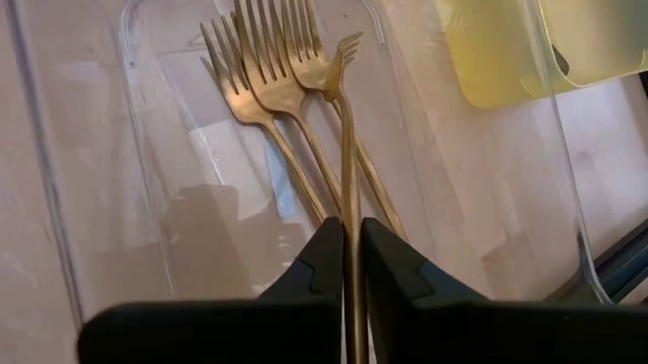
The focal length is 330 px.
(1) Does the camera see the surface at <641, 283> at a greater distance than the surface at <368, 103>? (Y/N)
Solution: Y
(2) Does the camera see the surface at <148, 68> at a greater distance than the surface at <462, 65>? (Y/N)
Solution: N
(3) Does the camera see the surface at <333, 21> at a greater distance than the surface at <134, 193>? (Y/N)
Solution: Y
